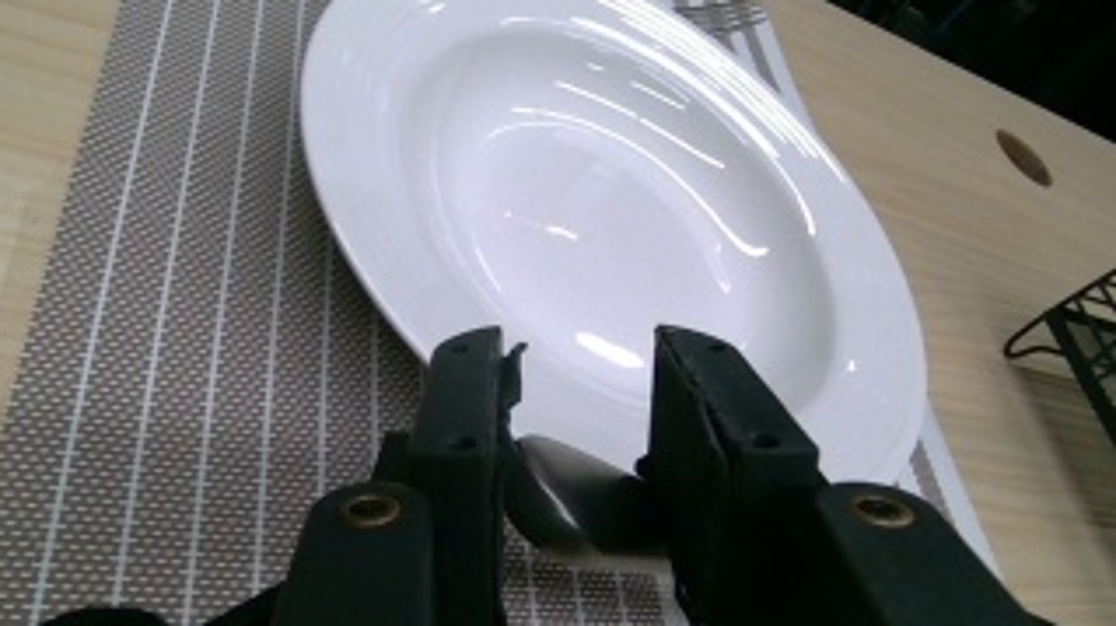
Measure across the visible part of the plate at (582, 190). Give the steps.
True span ~ 20.1 cm
Opposite edges: (330, 4), (900, 468)
Span in the image = sqrt((900 - 330)**2 + (468 - 4)**2) = 735 px
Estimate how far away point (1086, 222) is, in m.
0.493
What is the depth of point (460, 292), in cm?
18.6
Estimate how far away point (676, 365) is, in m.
0.097
